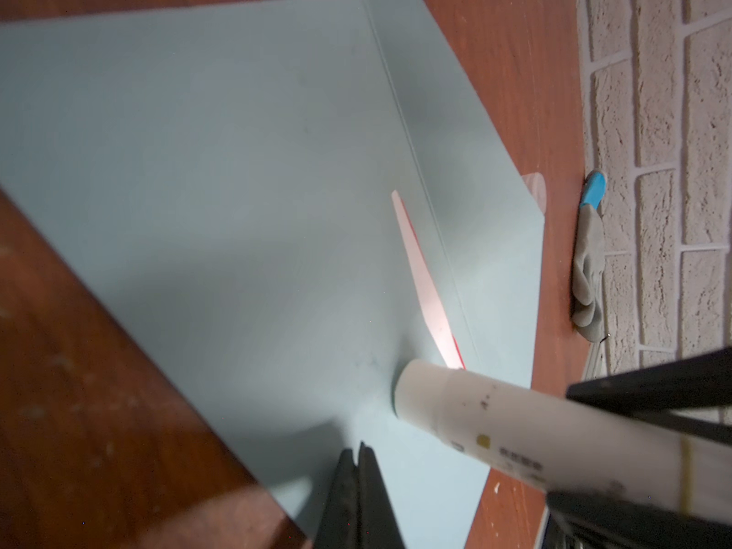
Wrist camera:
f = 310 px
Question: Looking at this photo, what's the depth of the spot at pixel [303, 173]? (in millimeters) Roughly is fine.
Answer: 89

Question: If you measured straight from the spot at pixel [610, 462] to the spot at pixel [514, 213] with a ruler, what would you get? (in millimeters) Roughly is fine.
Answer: 183

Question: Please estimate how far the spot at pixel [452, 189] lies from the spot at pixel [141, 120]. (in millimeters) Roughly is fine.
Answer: 130

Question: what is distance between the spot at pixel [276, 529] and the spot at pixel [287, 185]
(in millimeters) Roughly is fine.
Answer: 87

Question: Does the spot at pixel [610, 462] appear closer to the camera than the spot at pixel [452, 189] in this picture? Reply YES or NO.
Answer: YES

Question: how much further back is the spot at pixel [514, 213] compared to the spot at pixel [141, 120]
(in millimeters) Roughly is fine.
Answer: 166

